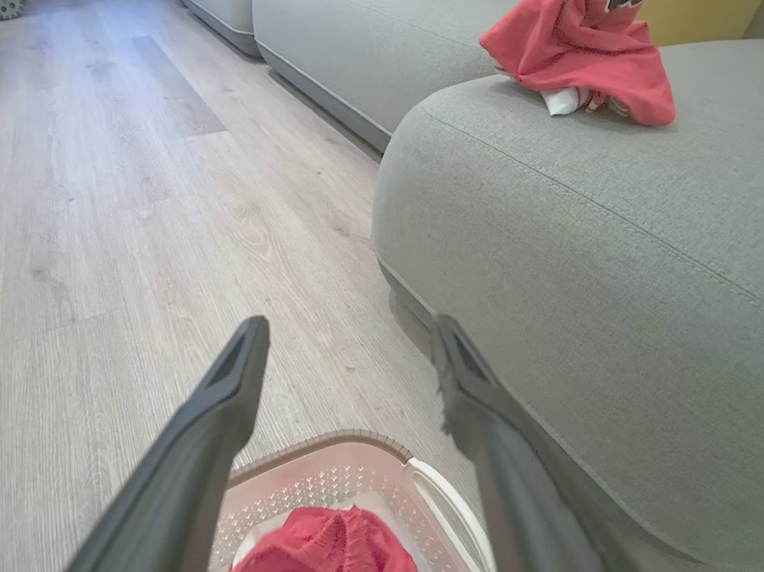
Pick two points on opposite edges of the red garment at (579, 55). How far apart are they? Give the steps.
Physical size ≈ 16.2 cm
Edges: (492, 55), (659, 55)
Size in pixels = 659 − 492 = 167 px
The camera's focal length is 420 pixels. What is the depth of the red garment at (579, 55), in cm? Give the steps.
Depth = focal length × physical size / size in pixels = 420 × 16.2 / 167 = 40.7 cm
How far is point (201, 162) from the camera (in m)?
1.065
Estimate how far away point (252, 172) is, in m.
1.036
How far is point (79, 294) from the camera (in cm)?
70.5
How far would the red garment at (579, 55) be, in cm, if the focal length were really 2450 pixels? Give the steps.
Depth = focal length × physical size / size in pixels = 2450 × 16.2 / 167 = 237.7 cm
